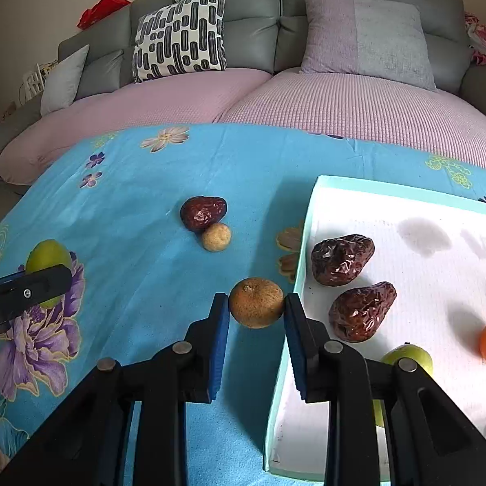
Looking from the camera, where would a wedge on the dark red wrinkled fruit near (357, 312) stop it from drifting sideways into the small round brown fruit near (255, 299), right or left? Left.
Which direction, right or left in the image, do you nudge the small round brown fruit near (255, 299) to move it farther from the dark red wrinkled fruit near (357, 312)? Left.
